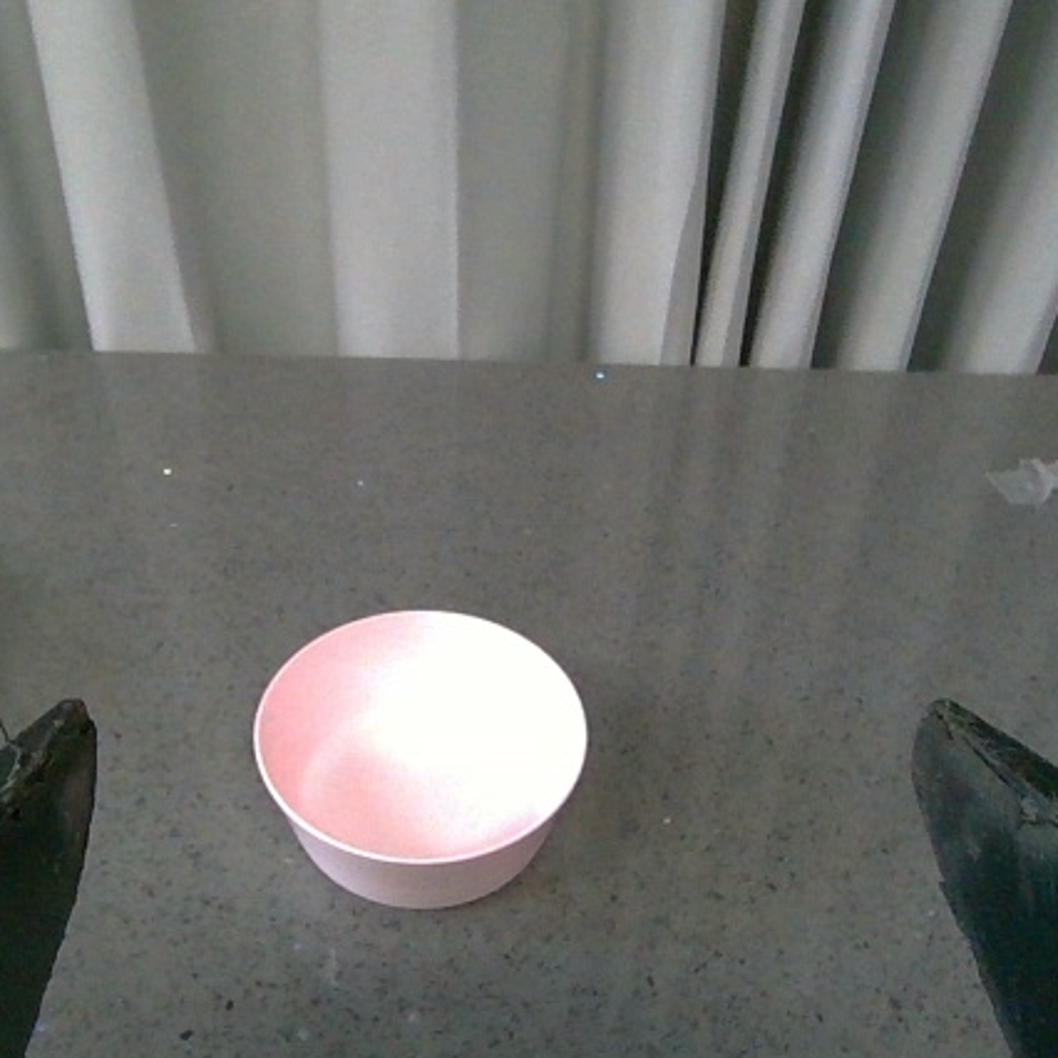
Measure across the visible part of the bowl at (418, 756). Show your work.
Actual size ≈ 11.8 cm
Edges: (335, 880), (490, 622)
Size in pixels = sqrt((490 - 335)^2 + (880 - 622)^2) = 301 px
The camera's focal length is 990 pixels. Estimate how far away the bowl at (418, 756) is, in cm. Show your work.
Depth = focal length * actual size / size in pixels = 990 * 11.8 / 301 = 38.8 cm
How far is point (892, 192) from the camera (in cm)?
62.4
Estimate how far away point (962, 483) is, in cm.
58.5
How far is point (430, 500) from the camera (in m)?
0.57
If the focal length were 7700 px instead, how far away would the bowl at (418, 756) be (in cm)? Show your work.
Depth = focal length * actual size / size in pixels = 7700 * 11.8 / 301 = 301.9 cm
